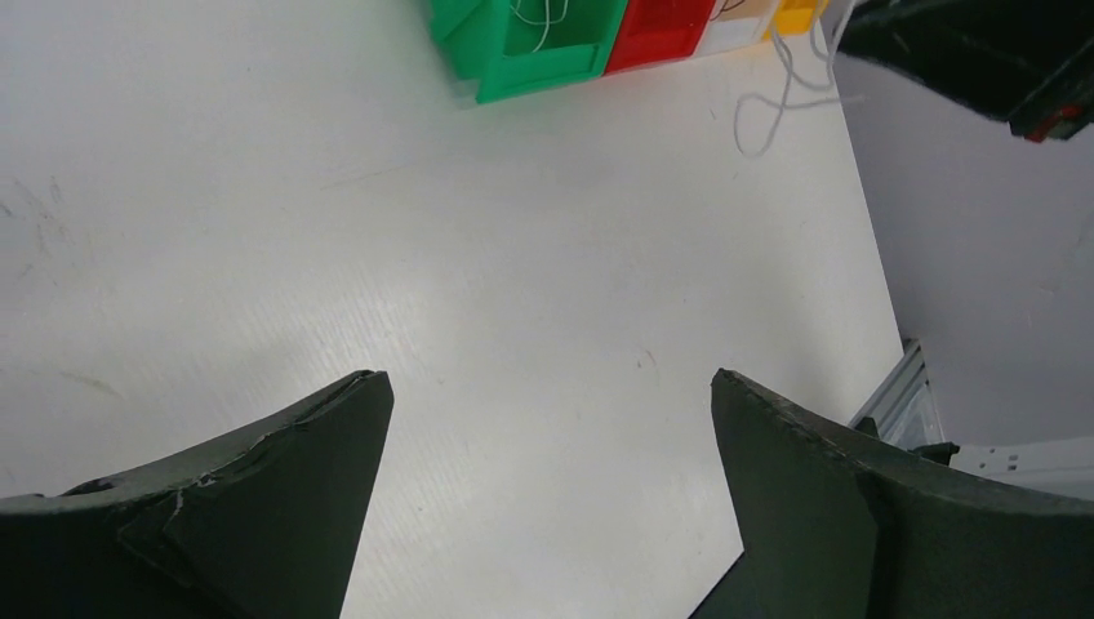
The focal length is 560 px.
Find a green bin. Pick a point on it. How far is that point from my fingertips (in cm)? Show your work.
Where the fingertips would meet: at (548, 384), depth ≈ 14.9 cm
Green bin: at (488, 39), depth ≈ 34.4 cm
Forward = object depth − fingertip depth = 34.4 − 14.9 = 19.5 cm
Right of the fingertips ≈ -3.9 cm
Down from the fingertips ≈ -18.9 cm
Straight-line distance = √(forward² + right² + down²) = √(19.5² + (-3.9)² + (-18.9)²) = 27.4 cm
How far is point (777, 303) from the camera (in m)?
0.603
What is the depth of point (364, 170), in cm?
34.1
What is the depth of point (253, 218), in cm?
30.3
